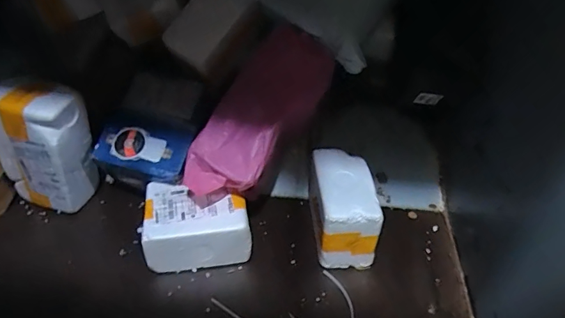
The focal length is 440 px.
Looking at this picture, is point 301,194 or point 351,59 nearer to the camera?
point 351,59

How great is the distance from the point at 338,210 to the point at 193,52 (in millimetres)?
358

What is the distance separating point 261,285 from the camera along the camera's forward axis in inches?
28.49

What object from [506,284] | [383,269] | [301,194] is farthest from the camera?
[301,194]

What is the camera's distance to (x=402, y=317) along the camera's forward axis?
2.216 feet

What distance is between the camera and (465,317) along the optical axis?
680mm

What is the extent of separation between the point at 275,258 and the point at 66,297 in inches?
13.45

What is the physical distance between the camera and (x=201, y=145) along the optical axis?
692mm

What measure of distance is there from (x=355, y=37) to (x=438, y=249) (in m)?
0.397

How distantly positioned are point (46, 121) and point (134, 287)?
295 mm

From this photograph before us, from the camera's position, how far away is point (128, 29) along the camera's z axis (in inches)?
32.48

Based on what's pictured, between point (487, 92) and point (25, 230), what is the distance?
85.2 centimetres

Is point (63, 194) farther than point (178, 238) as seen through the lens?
Yes

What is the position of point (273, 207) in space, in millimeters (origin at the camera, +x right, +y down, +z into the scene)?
(-17, 94, 853)

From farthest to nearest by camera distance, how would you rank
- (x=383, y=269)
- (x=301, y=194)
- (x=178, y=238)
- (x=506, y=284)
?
(x=301, y=194)
(x=383, y=269)
(x=178, y=238)
(x=506, y=284)

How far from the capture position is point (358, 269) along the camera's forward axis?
0.735 meters

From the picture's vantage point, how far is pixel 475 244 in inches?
28.68

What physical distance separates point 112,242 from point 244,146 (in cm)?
30.2

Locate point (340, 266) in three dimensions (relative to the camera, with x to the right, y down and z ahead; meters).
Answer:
(0.097, 0.181, 0.735)

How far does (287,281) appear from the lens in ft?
2.391

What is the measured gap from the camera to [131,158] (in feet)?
2.469

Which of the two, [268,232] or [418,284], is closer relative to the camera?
[418,284]

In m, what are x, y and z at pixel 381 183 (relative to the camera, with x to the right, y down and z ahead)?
(0.195, 0.049, 0.864)
